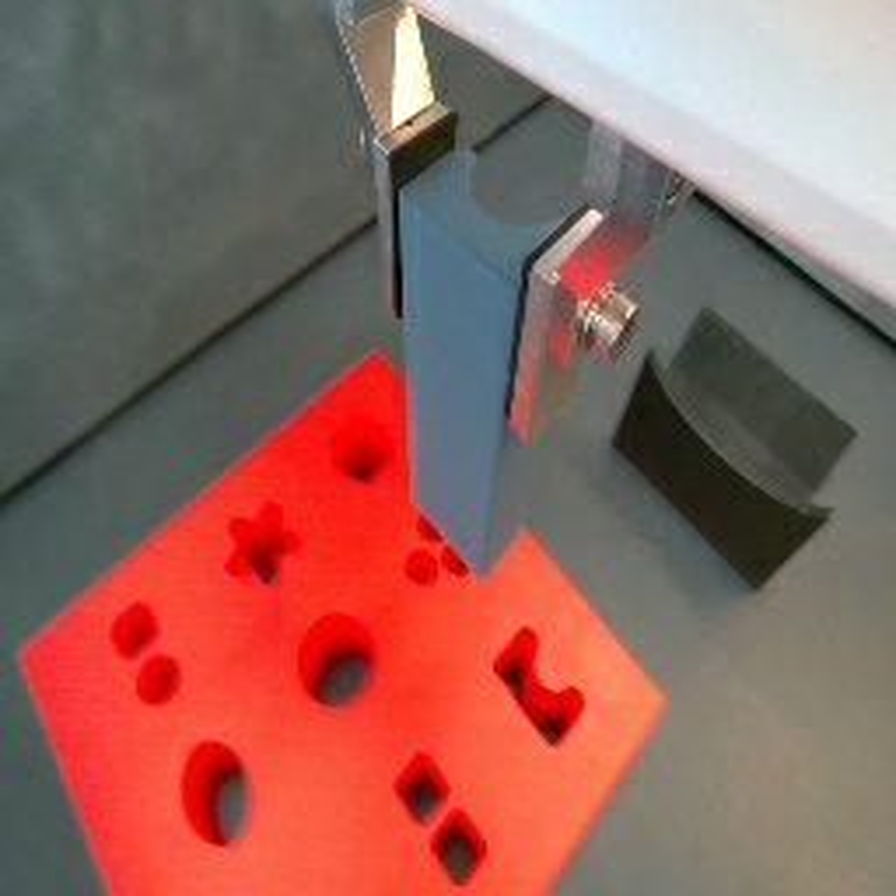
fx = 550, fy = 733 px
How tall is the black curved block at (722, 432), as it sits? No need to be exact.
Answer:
6 cm
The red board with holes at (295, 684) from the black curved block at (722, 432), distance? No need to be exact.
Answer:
32 cm
